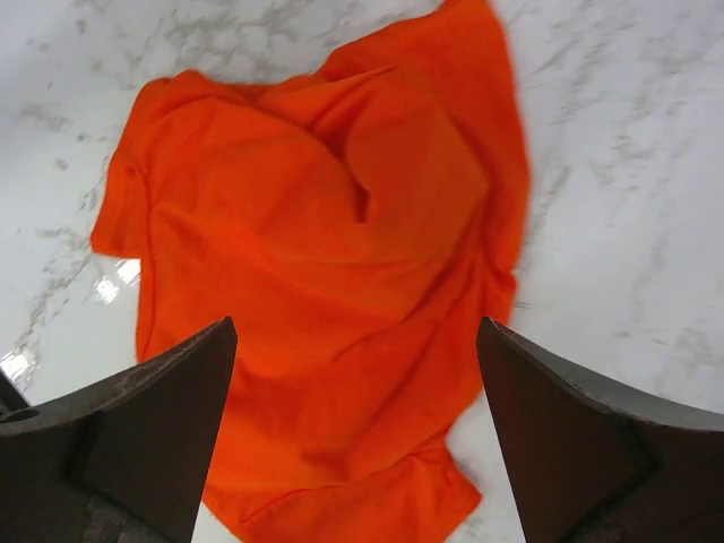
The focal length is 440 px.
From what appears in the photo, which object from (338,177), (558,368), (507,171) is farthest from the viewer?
(507,171)

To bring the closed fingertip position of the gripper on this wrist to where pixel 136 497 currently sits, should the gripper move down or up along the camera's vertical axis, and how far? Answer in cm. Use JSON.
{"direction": "down", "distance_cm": 2.3}

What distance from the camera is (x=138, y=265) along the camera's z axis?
339mm

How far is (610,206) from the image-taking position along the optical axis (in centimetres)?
33.9

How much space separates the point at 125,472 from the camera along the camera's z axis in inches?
3.24

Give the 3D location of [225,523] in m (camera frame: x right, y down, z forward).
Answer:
(-0.104, 0.195, 0.341)

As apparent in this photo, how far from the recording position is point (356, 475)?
329 millimetres

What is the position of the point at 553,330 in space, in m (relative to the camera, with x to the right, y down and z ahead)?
(0.151, 0.045, 0.343)

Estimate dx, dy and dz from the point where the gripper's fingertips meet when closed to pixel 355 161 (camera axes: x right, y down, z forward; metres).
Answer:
(-0.001, -0.084, 0.102)

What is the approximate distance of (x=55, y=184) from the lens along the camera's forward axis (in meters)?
0.336

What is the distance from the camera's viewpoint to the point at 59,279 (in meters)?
0.339

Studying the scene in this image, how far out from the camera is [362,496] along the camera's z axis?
0.338 m

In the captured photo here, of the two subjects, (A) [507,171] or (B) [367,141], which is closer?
(B) [367,141]

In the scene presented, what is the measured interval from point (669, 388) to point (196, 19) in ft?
1.524

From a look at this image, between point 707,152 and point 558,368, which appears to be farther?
point 707,152

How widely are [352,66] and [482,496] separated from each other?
330 millimetres

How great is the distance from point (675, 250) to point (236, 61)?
36.8 cm

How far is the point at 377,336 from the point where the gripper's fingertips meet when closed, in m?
0.177

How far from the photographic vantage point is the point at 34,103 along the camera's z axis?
333mm

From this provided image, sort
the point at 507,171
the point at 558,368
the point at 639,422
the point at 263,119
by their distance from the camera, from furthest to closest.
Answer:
the point at 507,171 → the point at 263,119 → the point at 558,368 → the point at 639,422

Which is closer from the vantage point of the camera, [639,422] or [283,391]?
[639,422]

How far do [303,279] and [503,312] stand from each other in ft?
0.491

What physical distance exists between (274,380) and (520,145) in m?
0.256

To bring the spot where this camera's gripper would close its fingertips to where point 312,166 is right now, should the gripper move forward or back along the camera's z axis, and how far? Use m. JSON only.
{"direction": "forward", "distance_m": 0.109}

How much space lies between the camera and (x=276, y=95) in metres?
0.290

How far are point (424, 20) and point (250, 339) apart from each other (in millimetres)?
262

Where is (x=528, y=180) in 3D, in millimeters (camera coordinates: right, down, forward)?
(126, -69, 329)
